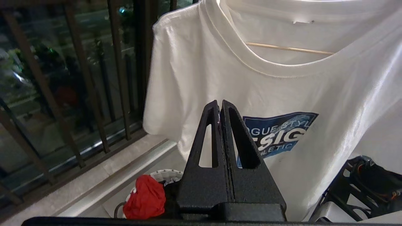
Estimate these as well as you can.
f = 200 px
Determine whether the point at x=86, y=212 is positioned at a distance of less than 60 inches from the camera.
yes

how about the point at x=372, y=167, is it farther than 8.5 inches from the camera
yes

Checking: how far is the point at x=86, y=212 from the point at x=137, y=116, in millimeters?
560

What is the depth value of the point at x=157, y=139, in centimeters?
120.4

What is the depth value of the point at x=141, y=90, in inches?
40.7

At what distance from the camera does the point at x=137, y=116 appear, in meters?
1.158

